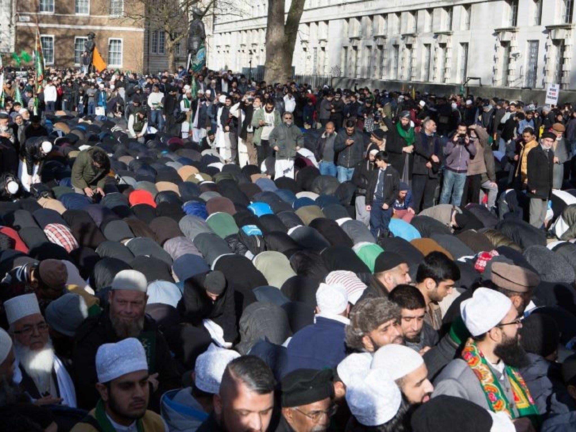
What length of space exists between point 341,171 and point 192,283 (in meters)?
9.17

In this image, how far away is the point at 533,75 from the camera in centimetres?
3978

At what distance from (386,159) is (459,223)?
4.96ft

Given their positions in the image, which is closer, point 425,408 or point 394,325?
point 425,408

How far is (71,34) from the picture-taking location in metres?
68.3

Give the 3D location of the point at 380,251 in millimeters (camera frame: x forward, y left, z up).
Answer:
(10836, -1106, -429)

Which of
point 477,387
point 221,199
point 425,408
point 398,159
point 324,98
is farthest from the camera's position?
point 324,98

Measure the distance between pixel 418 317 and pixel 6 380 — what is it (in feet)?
9.10

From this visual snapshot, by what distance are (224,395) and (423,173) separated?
11789mm

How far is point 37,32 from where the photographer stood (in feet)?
83.7

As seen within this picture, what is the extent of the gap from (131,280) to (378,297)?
1722mm

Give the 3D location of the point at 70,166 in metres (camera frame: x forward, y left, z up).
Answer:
(17.47, 4.20, 0.96)

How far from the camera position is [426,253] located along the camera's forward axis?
11258mm

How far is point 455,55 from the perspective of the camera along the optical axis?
153ft

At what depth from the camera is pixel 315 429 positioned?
182 inches

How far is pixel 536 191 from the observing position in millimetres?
13938

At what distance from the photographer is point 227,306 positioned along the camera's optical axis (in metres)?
8.00

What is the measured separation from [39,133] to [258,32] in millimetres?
64928

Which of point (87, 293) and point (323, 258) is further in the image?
point (323, 258)

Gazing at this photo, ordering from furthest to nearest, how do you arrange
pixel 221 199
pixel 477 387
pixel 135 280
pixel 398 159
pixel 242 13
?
1. pixel 242 13
2. pixel 398 159
3. pixel 221 199
4. pixel 135 280
5. pixel 477 387

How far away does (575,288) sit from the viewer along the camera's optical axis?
10305 millimetres

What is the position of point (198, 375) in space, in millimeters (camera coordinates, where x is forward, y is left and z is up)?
(5145, 507, -907)

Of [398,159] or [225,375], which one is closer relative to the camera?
[225,375]
